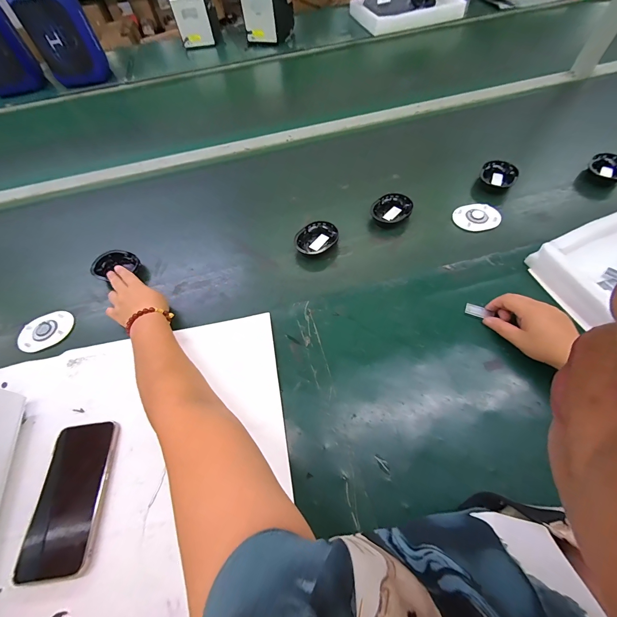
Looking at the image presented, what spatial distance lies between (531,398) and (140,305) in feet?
1.933

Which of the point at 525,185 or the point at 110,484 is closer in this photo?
the point at 110,484

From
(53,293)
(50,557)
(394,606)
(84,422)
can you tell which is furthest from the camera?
(53,293)

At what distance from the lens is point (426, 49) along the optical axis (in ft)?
3.609

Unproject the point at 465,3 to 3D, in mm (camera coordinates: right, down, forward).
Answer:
(552, -1070, 1017)

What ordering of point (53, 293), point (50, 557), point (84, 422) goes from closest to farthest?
point (50, 557) → point (84, 422) → point (53, 293)

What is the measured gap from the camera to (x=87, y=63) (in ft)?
3.122

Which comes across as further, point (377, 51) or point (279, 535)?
point (377, 51)

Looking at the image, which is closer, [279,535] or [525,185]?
[279,535]

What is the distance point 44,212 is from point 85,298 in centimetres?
33.9

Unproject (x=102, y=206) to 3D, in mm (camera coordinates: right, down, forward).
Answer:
(-486, -242, 684)

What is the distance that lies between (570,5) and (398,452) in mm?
1770

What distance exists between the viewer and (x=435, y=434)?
0.379 m

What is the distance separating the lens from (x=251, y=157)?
2.405 feet

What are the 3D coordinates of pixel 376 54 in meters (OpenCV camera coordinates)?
(0.252, -0.940, 1.074)

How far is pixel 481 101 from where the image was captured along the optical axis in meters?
0.778

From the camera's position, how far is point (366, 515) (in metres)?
0.336

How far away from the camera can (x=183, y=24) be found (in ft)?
3.459

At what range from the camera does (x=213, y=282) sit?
54.3 centimetres

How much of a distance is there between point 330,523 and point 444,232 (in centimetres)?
52.0

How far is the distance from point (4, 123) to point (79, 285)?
35.46 inches

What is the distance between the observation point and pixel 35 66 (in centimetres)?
99.6

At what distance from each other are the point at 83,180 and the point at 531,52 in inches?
66.09
